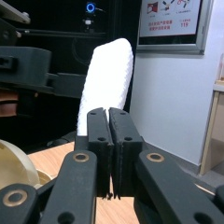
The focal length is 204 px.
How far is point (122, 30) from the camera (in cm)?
169.8
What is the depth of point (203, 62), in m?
1.410
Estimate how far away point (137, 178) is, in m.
0.076
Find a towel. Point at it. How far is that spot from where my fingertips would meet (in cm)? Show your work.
Where the fingertips would meet: at (105, 123), depth ≈ 11.2 cm
Towel: at (106, 79), depth ≈ 13.9 cm
Forward = object depth - fingertip depth = 13.9 - 11.2 = 2.7 cm
Right of the fingertips ≈ 0.3 cm
Down from the fingertips ≈ -2.8 cm
Total distance = √(forward² + right² + down²) = √(2.7² + 0.3² + (-2.8)²) = 3.9 cm
